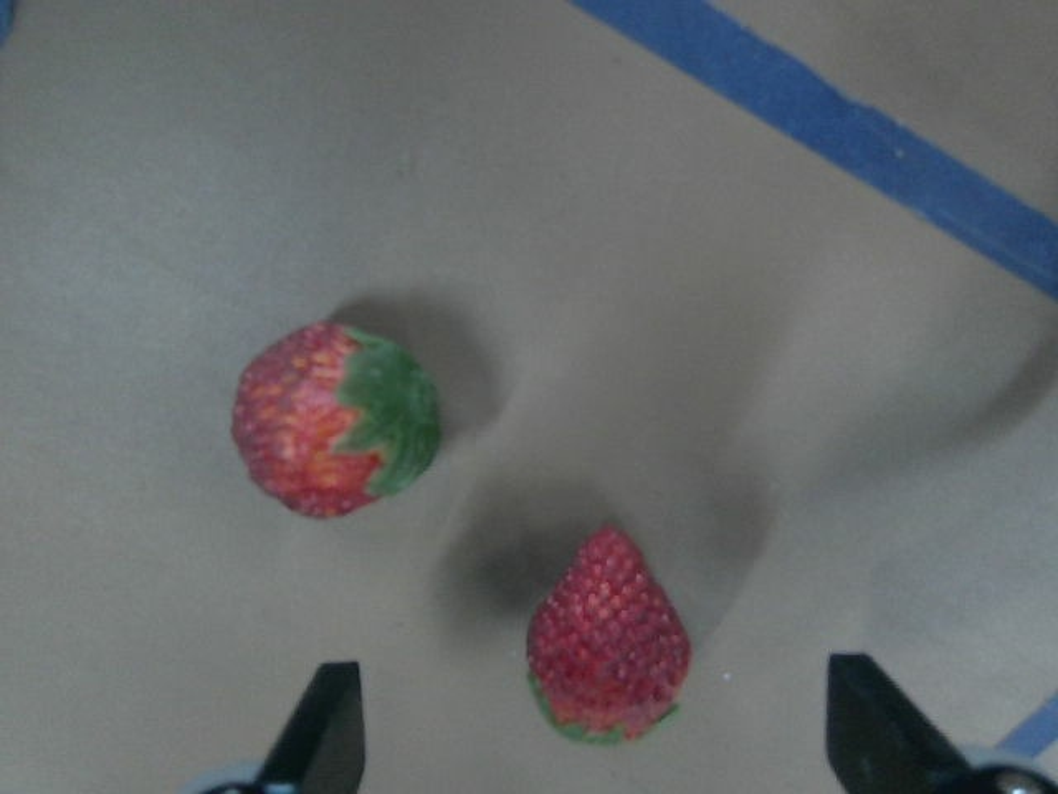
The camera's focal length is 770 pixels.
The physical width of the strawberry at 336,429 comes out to 0.032 meters.
